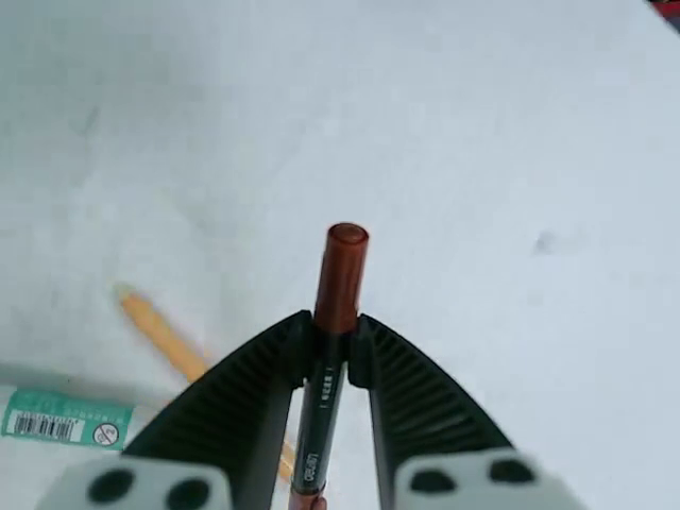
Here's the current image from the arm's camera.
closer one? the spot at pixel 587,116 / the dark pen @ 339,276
The dark pen @ 339,276.

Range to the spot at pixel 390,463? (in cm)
8.2 cm.

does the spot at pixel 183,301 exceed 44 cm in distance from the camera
Nope.

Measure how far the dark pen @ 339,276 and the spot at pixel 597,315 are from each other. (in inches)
9.5 in.

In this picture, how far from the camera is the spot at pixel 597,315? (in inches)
11.8 in.

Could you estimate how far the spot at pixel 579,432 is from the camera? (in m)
0.296 m.

